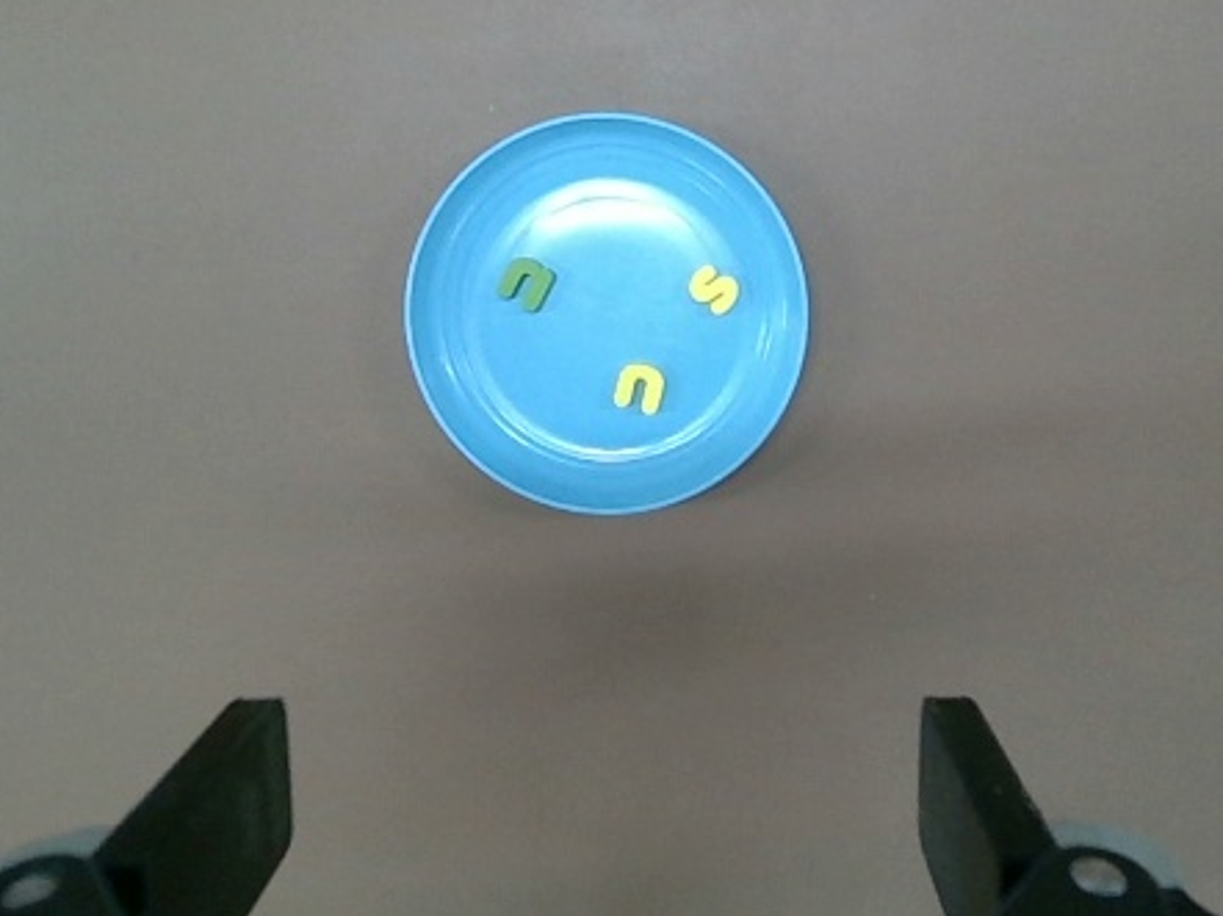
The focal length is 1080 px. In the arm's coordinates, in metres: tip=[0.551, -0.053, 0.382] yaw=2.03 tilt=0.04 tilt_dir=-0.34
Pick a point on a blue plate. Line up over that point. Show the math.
Blue plate: at (607, 289)
Spot straight below the gripper: (679, 349)
Offset right in the image ≈ -0.036 m
Offset up in the image ≈ 0.031 m
Image right, in the arm's axes = (cos(yaw), sin(yaw)) = (cos(2.03), sin(2.03)) = (-0.443, 0.896)
Image up, in the arm's axes = (-sin(yaw), cos(yaw)) = (-0.896, -0.443)
Move = offset right × image right + offset up × image up = -0.036 × (-0.443, 0.896) + 0.031 × (-0.896, -0.443) = (-0.012, -0.046) m
Goal = tip + move = (0.551, -0.053) + (-0.012, -0.046) = (0.539, -0.099) m
Length of the move = √((-0.012)² + (-0.046)²) = 0.048 m
Lined up before the move (within 0.02 m)? 0.048 ≥ 0.02, so no
